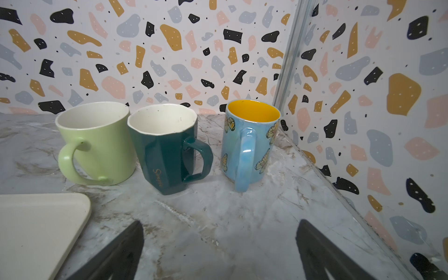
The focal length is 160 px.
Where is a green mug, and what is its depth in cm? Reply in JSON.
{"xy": [83, 130], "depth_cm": 18.3}
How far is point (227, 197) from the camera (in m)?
0.249
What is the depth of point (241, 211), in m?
0.232
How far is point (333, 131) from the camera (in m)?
0.353
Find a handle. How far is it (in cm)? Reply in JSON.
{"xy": [245, 168], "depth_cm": 19.4}
